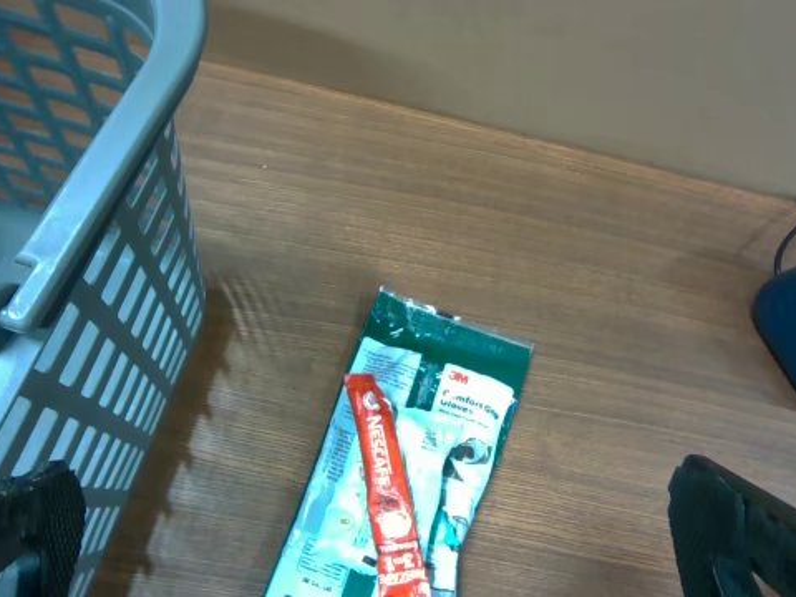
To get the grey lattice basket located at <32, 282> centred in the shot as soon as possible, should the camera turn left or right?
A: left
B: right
A
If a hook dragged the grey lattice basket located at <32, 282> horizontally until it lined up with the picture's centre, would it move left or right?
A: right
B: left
A
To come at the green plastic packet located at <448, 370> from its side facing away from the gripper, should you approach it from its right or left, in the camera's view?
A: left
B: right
B
